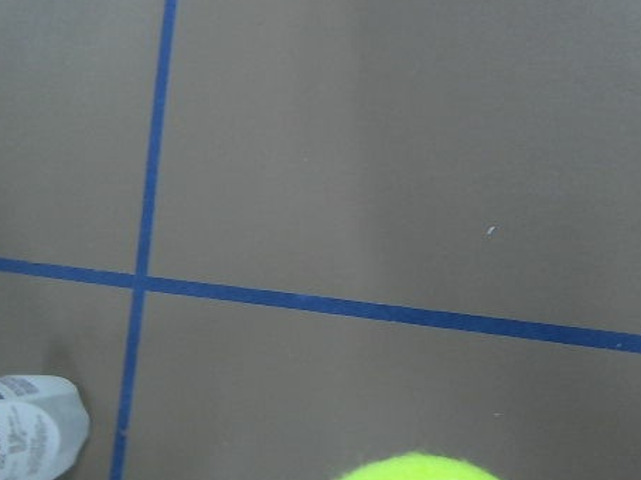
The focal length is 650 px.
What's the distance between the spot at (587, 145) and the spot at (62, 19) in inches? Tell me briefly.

I'd say 15.8 inches.

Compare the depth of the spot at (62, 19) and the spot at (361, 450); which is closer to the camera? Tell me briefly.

Looks like the spot at (361, 450).

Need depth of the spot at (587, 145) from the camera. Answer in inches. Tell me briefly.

14.5 inches from the camera.

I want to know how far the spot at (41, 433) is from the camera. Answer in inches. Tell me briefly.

I'd estimate 16.5 inches.

